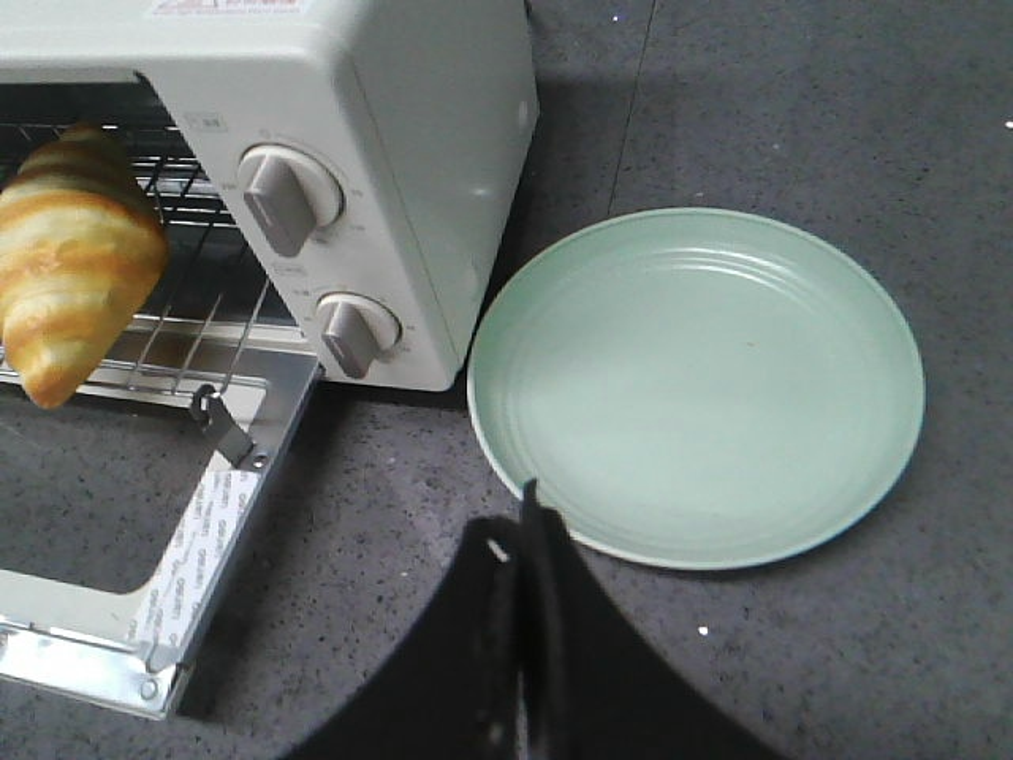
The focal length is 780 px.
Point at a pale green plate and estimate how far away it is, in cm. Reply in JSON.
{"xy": [701, 379], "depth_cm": 37.0}
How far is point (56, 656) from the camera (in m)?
0.30
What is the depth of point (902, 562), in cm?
31.1
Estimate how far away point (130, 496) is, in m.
0.39
